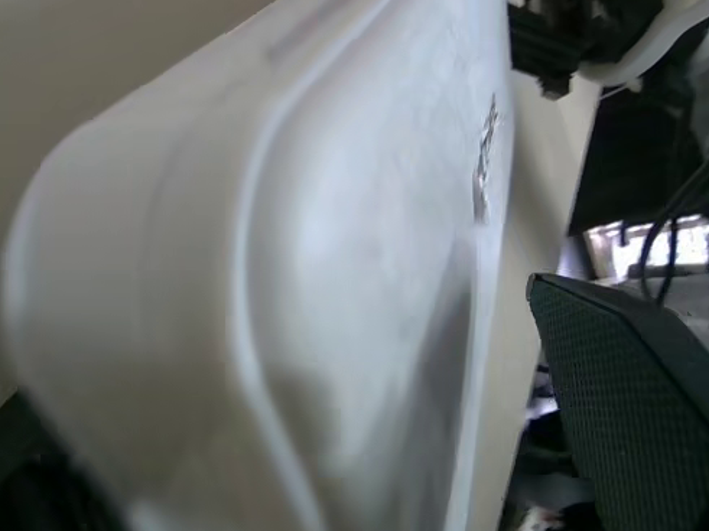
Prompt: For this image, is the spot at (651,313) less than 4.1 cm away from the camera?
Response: no

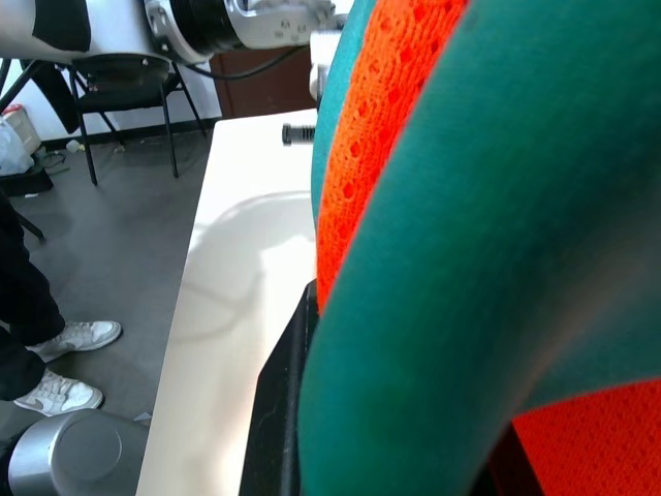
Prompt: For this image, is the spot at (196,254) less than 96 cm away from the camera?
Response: yes

